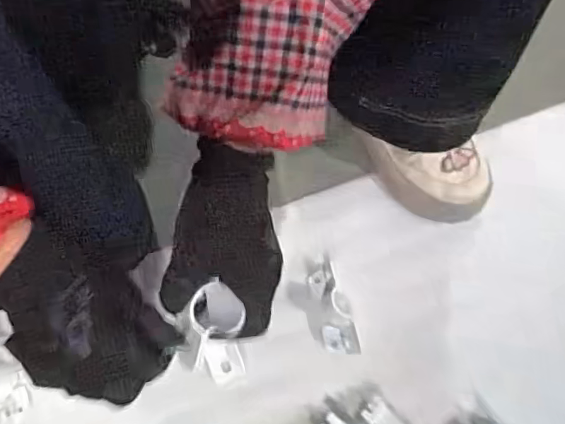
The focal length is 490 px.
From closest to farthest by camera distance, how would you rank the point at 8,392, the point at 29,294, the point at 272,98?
the point at 272,98, the point at 29,294, the point at 8,392

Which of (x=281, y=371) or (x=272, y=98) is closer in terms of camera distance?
(x=272, y=98)

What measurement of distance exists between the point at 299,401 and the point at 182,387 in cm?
10.8

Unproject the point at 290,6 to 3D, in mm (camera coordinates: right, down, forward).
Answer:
(4, -101, 245)

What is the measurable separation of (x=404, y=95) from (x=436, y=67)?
0.042m

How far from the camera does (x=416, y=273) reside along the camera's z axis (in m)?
0.538

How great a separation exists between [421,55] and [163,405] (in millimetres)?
388

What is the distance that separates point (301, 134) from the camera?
27.6 centimetres

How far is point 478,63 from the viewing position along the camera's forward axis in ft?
1.328

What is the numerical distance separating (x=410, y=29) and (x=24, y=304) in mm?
385

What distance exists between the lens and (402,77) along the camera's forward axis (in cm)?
47.2

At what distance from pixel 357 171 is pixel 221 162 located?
0.289 m

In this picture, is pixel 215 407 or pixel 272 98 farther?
pixel 215 407

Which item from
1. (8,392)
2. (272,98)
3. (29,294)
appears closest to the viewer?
(272,98)

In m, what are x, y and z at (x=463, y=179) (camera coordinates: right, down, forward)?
(0.172, -0.031, 0.487)

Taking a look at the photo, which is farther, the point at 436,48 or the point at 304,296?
the point at 304,296

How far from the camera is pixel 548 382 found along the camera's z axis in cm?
90.0

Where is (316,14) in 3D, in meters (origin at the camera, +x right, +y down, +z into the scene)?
(0.017, -0.097, 0.245)

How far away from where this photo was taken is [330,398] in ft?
1.487

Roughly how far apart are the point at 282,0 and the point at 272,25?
1.2 cm

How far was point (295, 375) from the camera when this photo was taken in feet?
1.518

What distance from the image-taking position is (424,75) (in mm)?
454

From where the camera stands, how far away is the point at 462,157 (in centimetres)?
49.6
